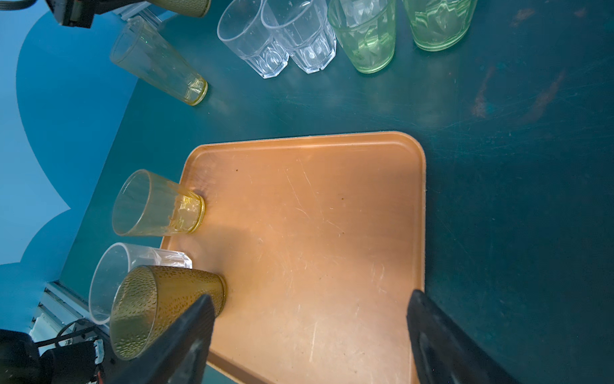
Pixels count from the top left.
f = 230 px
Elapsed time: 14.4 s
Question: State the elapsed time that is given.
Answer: The elapsed time is 14.4 seconds.

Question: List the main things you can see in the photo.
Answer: There are several drinking glasses, a flat tray, a dark tabletop and a pair of dark gripper fingers.

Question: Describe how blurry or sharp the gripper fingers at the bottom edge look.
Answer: Slightly blurry

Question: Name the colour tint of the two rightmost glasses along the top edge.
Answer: Light green

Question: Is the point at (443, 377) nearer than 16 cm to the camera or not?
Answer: Yes

